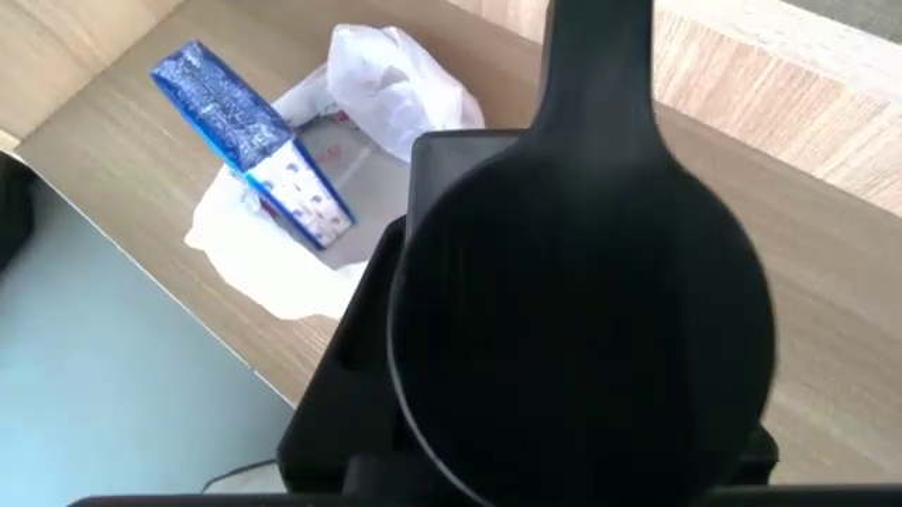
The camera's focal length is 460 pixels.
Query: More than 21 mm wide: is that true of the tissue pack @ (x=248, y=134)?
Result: Yes
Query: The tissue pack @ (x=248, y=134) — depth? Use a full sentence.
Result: In this image, the depth of the tissue pack @ (x=248, y=134) is roughly 34.5 cm.
